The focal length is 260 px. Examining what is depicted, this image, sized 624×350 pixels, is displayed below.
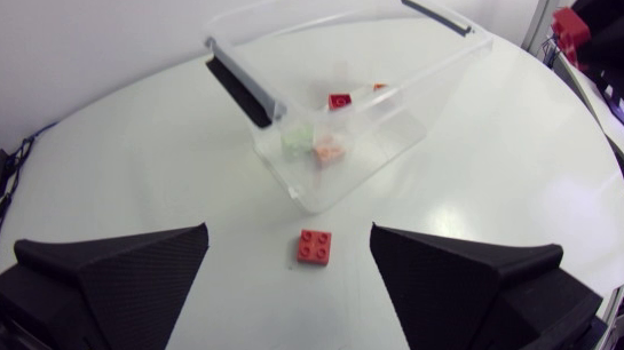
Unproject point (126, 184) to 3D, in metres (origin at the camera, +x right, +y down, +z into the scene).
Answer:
(-0.269, 0.017, 0.309)

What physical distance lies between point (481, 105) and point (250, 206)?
1.477ft

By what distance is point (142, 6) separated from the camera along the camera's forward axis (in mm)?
332

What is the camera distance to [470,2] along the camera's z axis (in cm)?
64.3

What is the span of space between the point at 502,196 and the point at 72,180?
69.5 centimetres

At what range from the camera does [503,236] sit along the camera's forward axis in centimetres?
27.8

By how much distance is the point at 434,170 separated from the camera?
331 millimetres

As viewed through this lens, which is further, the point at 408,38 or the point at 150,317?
the point at 408,38

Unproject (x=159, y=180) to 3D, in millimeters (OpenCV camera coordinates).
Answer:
(-209, 9, 315)

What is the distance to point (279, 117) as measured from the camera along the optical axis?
5.76 inches

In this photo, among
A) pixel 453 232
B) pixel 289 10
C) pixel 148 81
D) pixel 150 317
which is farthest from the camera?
pixel 148 81

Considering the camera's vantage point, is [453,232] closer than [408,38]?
Yes

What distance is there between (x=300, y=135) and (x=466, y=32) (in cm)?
27.5

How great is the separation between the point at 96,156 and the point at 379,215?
1.502ft

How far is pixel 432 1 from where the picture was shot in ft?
0.860

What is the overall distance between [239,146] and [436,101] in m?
0.261

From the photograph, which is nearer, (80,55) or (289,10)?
(289,10)

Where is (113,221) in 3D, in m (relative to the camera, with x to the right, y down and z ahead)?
(-0.269, 0.068, 0.277)

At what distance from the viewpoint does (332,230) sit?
28.7 cm

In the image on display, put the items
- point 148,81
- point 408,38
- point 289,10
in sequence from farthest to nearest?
1. point 148,81
2. point 408,38
3. point 289,10

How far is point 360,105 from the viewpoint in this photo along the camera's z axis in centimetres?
14.0

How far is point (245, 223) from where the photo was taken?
0.946 ft

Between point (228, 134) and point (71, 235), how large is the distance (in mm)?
300
